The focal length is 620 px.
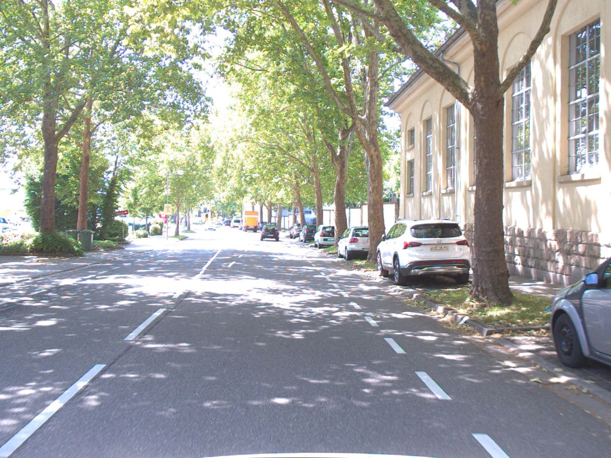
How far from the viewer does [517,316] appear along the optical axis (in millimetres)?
9786

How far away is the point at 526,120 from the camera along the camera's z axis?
1774cm

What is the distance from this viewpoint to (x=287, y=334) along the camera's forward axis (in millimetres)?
8690

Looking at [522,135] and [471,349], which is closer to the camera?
[471,349]

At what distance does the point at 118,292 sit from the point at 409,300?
6.32 m

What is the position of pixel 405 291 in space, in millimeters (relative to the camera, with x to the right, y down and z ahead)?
(2349, 1401, 14590)

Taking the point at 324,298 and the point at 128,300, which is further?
the point at 324,298

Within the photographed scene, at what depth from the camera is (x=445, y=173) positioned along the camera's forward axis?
25.8 m

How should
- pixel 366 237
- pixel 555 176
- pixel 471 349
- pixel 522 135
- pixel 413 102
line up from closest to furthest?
pixel 471 349
pixel 555 176
pixel 522 135
pixel 366 237
pixel 413 102

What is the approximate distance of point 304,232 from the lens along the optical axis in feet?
176

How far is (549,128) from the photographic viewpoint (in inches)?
617

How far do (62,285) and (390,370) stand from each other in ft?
35.7

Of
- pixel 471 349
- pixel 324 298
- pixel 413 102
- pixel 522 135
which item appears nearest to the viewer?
pixel 471 349

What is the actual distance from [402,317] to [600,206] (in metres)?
5.84

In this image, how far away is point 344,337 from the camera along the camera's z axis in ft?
28.2

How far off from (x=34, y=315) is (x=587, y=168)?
1210 centimetres

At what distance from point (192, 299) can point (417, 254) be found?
620 centimetres

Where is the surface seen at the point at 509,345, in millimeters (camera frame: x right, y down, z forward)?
(2699, 1463, 8202)

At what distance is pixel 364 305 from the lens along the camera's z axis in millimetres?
11975

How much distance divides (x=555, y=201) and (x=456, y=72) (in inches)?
221

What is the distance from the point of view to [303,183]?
5853 cm

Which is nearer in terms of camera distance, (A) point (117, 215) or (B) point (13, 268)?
(B) point (13, 268)

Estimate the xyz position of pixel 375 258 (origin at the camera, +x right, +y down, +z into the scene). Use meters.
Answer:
(2.62, 1.06, 23.26)
